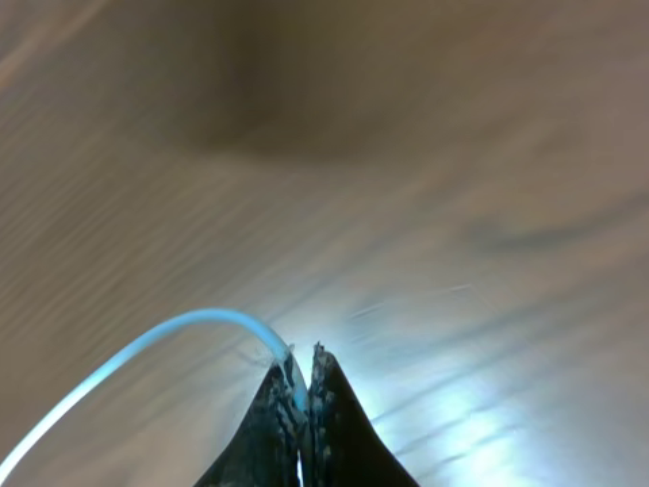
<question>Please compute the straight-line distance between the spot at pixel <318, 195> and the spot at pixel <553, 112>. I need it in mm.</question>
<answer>They're about 111 millimeters apart.</answer>
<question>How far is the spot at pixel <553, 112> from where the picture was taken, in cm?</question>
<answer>It's 20.1 centimeters away.</answer>
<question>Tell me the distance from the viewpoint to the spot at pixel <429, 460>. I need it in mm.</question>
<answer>Somewhere near 222 millimeters.</answer>
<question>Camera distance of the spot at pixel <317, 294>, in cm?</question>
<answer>About 21.2 centimeters.</answer>
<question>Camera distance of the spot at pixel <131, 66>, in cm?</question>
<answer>Close to 20.0 centimeters.</answer>
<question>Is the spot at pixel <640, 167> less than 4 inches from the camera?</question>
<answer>no</answer>
